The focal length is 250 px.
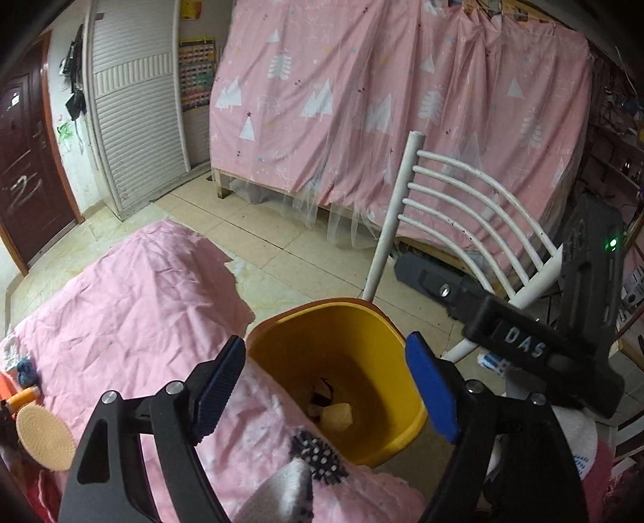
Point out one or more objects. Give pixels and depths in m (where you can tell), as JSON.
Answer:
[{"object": "round tan brush", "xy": [44, 437]}, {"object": "white slatted wardrobe", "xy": [133, 113]}, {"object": "wrinkled pink cloth", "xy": [133, 306], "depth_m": 0.183}, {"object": "round yellow plastic bin", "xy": [342, 362], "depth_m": 0.452}, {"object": "dark red door", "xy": [24, 161]}]

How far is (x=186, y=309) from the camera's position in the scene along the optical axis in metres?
0.19

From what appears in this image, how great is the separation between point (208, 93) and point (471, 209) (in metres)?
2.31

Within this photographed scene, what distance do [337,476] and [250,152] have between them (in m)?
1.52

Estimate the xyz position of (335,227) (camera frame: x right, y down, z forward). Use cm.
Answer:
(6.5, -24.6, 128.4)

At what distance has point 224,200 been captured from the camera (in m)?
1.69

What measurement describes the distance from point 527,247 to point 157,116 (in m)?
2.22

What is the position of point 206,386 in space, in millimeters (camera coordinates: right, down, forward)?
(-40, 38, 71)

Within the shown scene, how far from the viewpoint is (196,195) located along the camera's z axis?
1.73m

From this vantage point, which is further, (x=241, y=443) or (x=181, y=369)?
(x=181, y=369)

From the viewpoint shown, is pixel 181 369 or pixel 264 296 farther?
pixel 264 296

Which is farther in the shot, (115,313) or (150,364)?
(115,313)

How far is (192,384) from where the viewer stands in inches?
2.81

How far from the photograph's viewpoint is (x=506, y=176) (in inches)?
31.76

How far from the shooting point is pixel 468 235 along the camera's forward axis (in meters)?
0.39

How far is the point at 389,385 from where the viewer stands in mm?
368

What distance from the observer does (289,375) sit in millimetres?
422

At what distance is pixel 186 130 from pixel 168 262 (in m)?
2.12
